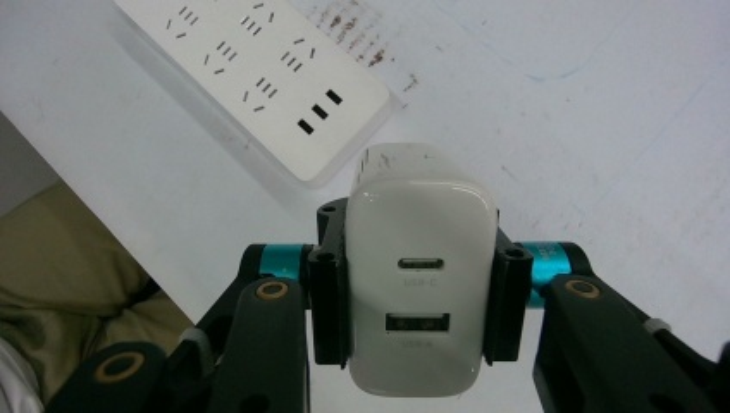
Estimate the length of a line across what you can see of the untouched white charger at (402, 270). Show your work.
Physical size ~ 3.0 cm
Edge pixels: (350, 270), (489, 270)
Size in pixels = 489 - 350 = 139 px
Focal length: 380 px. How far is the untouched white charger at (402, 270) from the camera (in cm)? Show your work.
Depth = focal length * physical size / size in pixels = 380 * 3.0 / 139 = 8.2 cm
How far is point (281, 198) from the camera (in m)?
0.279
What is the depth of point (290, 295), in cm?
7.0
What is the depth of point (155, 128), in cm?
29.5
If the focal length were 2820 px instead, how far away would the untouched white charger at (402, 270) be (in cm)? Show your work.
Depth = focal length * physical size / size in pixels = 2820 * 3.0 / 139 = 60.9 cm
